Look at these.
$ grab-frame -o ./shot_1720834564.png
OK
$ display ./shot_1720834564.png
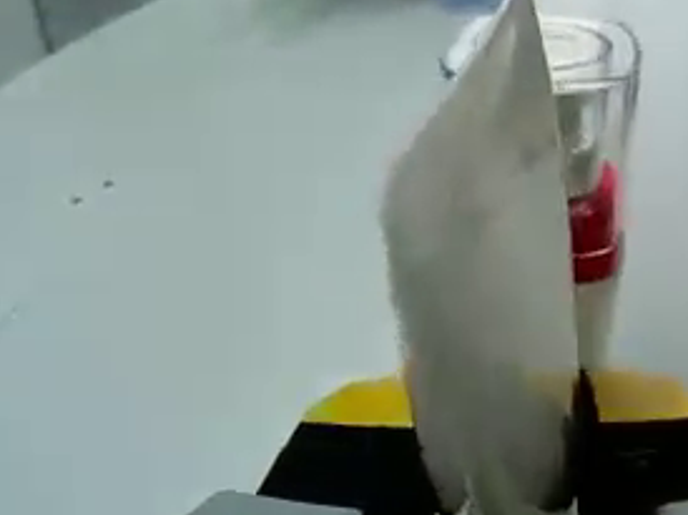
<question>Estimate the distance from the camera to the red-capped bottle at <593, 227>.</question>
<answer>I'd estimate 10.5 centimetres.</answer>
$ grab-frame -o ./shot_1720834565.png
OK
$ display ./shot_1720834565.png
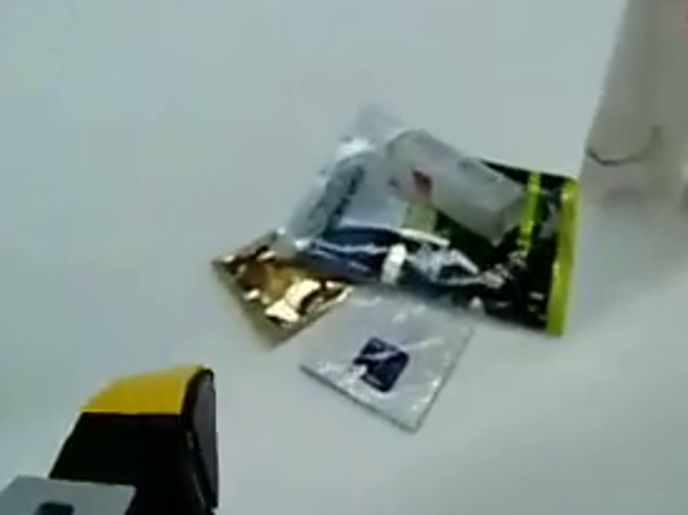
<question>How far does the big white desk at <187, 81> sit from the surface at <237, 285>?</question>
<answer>21.8 centimetres or so.</answer>
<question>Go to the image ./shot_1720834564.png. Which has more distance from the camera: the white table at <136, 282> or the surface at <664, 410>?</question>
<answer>The white table at <136, 282> lies farther out.</answer>
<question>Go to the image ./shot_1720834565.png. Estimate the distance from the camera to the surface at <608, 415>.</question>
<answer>22.0 centimetres from the camera.</answer>
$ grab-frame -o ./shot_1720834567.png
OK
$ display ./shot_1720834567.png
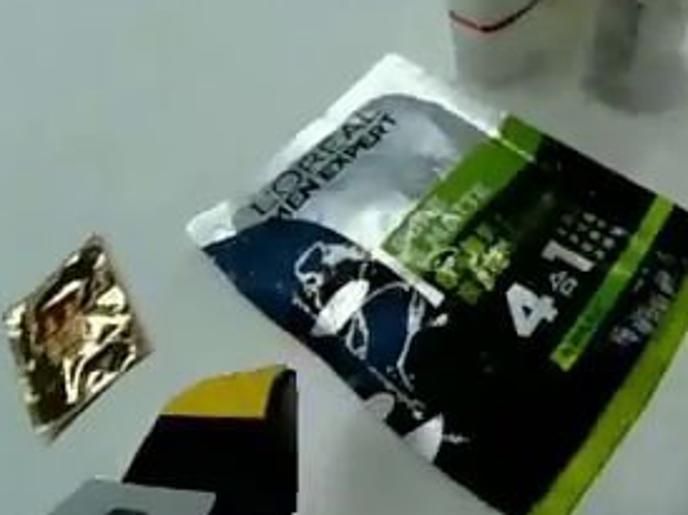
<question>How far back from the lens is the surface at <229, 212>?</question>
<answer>About 20.4 centimetres from the camera.</answer>
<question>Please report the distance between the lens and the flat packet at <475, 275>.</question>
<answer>Looks like 16.5 centimetres.</answer>
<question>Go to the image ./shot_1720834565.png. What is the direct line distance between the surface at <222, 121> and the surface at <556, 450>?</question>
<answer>roughly 30.7 centimetres</answer>
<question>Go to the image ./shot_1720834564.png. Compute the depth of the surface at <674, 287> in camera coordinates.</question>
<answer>About 23.9 centimetres from the camera.</answer>
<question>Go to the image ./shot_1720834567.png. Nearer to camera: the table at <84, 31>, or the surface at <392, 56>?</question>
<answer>I'd say the surface at <392, 56>.</answer>
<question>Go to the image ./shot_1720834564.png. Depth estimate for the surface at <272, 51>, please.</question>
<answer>Around 62.7 centimetres.</answer>
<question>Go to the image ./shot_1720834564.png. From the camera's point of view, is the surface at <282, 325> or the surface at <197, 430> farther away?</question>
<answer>The surface at <282, 325> is more distant.</answer>
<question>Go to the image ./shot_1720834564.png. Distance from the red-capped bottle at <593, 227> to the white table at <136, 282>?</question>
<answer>It comes to 29.2 centimetres.</answer>
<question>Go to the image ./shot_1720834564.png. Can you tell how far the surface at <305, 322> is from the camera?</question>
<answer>I'd say 27.9 centimetres.</answer>
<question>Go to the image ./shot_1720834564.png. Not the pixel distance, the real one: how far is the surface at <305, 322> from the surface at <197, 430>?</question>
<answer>Estimated: 8.2 centimetres.</answer>
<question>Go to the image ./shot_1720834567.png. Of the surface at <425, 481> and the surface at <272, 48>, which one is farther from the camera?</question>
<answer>That's the surface at <272, 48>.</answer>
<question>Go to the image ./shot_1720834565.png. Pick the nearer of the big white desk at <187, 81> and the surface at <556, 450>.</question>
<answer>The surface at <556, 450>, by the look of it.</answer>
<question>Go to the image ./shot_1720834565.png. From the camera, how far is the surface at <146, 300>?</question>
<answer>I'd estimate 28.1 centimetres.</answer>
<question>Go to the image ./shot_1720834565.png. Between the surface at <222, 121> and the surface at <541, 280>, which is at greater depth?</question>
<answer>The surface at <222, 121> is the more distant one.</answer>
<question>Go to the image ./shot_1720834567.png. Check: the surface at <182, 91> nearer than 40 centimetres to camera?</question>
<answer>yes</answer>
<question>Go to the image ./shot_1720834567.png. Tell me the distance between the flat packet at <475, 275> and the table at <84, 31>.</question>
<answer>I'd say 30.6 centimetres.</answer>
